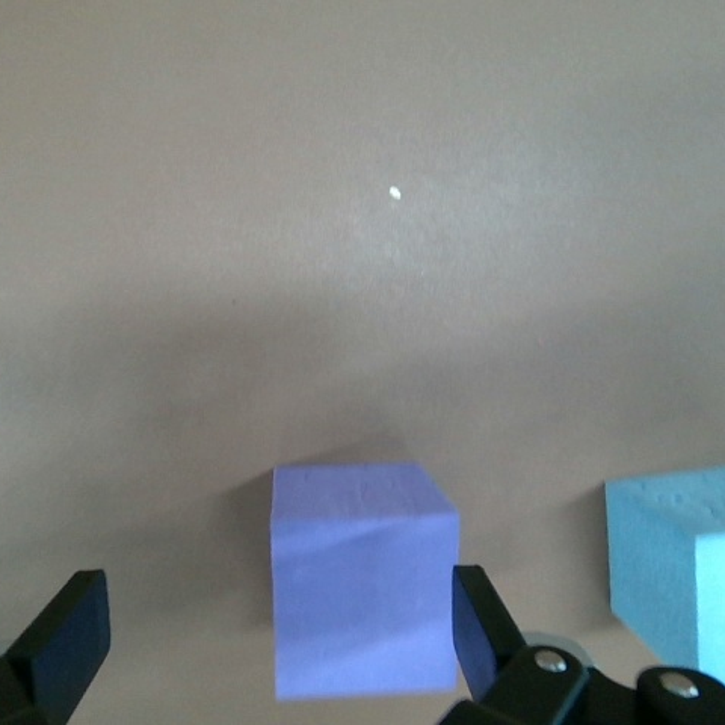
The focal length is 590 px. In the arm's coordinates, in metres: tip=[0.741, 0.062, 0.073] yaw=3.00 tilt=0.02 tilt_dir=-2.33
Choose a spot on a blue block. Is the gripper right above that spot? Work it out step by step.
Blue block: pixel (364, 535)
Going straight down, the gripper lands at: (283, 550)
Offset right in the image ≈ 0.026 m
Offset up in the image ≈ 0.005 m
Image right, in the arm's axes = (cos(yaw), sin(yaw)) = (cos(3.00), sin(3.00)) = (-0.990, 0.141)
Image up, in the arm's axes = (-sin(yaw), cos(yaw)) = (-0.141, -0.990)
Move = offset right * image right + offset up * image up = 0.026 * (-0.990, 0.141) + 0.005 * (-0.141, -0.990) = (-0.026, -0.001) m
Target = tip + move = (0.741, 0.062) + (-0.026, -0.001) = (0.715, 0.061) m
Length of the move = sqrt((-0.026)^2 + (-0.001)^2) = 0.026 m
Lined up (within 0.02 m)? 0.026 >= 0.02, so no
